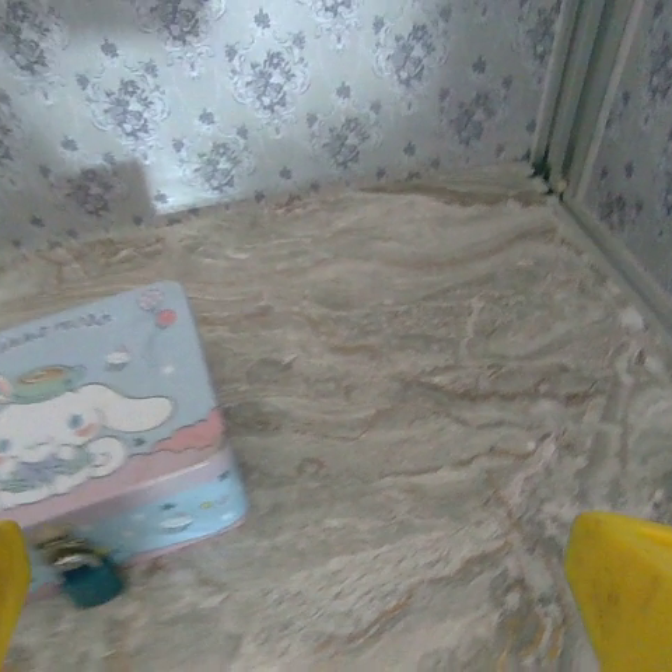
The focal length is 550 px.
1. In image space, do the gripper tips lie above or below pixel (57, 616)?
Above.
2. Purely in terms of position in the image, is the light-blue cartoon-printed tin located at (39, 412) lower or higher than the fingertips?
Higher.
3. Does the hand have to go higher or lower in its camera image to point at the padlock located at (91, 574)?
Down.
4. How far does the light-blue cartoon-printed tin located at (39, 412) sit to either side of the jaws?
12.4 centimeters to the left.
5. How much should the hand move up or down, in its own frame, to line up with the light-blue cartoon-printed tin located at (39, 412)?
7.6 centimeters down.
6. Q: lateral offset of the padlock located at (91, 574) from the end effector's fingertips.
9.6 centimeters to the left.
